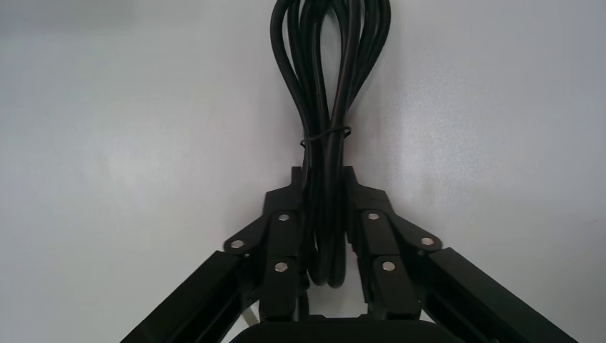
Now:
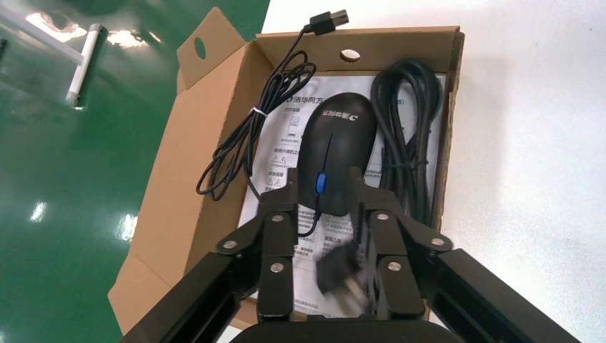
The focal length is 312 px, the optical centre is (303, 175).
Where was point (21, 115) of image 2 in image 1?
out of view
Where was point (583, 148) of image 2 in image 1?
out of view
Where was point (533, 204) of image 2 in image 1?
out of view
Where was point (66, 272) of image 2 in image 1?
out of view
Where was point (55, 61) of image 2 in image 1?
out of view
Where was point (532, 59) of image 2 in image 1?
out of view
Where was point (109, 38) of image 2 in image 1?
out of view
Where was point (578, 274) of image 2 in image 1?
out of view
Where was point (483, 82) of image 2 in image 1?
out of view
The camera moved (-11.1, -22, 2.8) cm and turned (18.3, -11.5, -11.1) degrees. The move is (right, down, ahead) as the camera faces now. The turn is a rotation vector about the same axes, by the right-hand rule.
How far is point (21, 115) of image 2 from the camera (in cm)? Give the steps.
Same point in image 1: out of view, so can't triangulate
Estimated depth ~ 162.8 cm
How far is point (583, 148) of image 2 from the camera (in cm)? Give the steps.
Same point in image 1: out of view, so can't triangulate
Estimated depth ~ 22.2 cm
